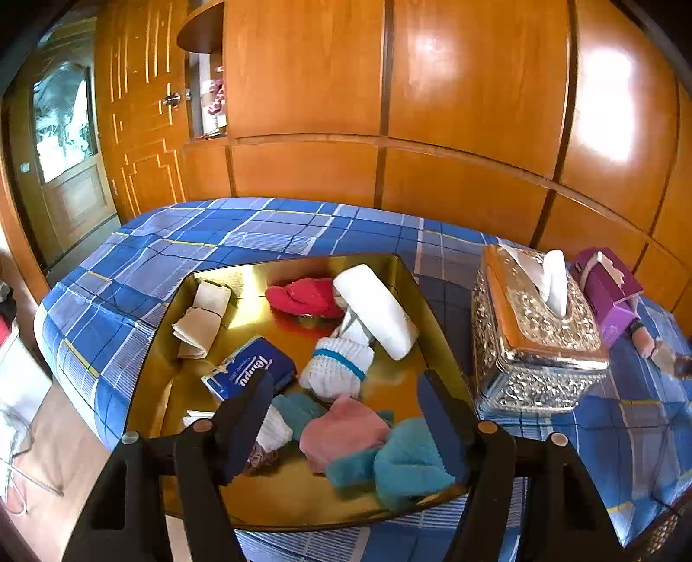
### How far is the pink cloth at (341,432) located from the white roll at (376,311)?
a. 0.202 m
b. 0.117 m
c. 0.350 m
b. 0.117 m

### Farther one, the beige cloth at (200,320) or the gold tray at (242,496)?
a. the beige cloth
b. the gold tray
a. the beige cloth

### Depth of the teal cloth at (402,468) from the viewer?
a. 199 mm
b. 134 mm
b. 134 mm

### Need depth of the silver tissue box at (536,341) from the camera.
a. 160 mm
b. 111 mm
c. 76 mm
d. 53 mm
a. 160 mm

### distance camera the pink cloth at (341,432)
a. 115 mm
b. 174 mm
b. 174 mm

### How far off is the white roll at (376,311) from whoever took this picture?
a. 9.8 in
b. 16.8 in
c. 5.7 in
a. 9.8 in

